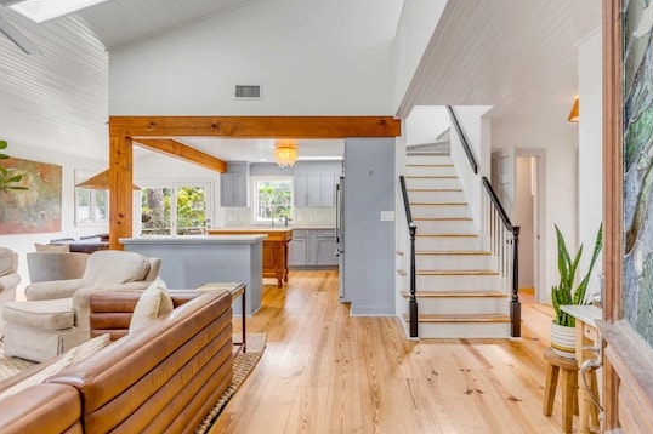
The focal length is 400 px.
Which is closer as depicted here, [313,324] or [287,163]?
[313,324]

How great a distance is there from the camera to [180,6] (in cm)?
430

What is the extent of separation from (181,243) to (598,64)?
4.39m

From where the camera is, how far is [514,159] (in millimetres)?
4788

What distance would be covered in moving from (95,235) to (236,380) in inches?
257

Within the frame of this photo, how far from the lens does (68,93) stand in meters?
5.32

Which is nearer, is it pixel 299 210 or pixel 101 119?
pixel 101 119

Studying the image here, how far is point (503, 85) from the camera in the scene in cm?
362

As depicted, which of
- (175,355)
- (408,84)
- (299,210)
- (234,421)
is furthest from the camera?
(299,210)

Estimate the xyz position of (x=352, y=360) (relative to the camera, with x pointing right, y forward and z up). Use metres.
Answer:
(0.22, 3.24, -1.18)

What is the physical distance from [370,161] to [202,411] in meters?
3.25

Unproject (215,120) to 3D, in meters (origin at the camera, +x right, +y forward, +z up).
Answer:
(-1.30, 4.74, 1.13)

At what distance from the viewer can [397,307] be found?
459 cm

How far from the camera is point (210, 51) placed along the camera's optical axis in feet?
15.4

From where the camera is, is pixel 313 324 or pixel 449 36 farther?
pixel 313 324

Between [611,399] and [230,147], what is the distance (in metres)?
6.49

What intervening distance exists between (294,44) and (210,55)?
98 centimetres

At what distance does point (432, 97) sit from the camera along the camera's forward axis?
12.8ft

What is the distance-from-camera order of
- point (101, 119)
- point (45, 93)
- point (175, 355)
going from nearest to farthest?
1. point (175, 355)
2. point (45, 93)
3. point (101, 119)

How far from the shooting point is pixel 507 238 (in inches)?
157

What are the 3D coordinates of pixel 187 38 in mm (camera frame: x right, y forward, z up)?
(-1603, 4695, 2079)

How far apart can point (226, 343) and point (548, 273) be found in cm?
417

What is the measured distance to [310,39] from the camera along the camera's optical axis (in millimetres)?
4637
